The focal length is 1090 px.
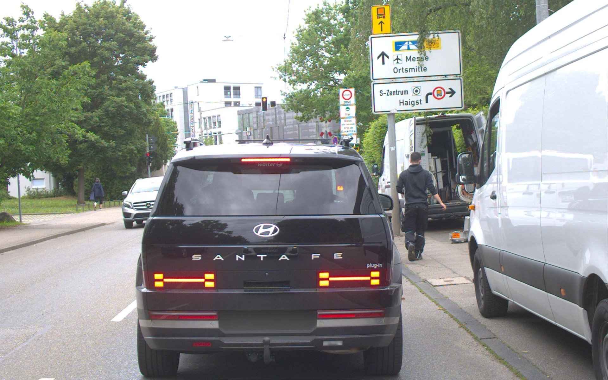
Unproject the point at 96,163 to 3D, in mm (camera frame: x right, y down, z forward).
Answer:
(-11362, -1243, 60109)

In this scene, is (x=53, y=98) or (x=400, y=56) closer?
(x=400, y=56)

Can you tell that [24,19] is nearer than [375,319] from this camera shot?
No

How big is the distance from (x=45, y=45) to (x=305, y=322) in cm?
3086

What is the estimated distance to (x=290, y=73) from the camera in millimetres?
63720

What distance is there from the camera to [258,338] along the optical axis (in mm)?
7017

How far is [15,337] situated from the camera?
33.6 ft

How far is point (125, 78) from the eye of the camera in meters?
63.5

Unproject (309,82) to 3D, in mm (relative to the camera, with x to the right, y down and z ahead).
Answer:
(420, -6023, 63375)

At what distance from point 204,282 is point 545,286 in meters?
2.49

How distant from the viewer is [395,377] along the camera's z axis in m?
7.79

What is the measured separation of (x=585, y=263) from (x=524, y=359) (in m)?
2.04

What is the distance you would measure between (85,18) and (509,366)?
54978 mm

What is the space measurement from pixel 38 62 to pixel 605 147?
1245 inches

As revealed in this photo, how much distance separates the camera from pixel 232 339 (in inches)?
269

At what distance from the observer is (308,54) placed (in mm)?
63633

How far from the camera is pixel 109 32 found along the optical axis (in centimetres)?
5969

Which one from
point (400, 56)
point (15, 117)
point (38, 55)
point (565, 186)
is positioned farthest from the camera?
point (38, 55)

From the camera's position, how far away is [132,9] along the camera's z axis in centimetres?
6017

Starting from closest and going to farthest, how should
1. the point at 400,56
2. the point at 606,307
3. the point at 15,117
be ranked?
the point at 606,307 < the point at 400,56 < the point at 15,117

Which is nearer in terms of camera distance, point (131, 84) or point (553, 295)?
point (553, 295)

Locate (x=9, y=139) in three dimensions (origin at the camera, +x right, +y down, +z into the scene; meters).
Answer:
(-8.94, -1.42, 33.23)

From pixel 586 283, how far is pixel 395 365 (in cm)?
155
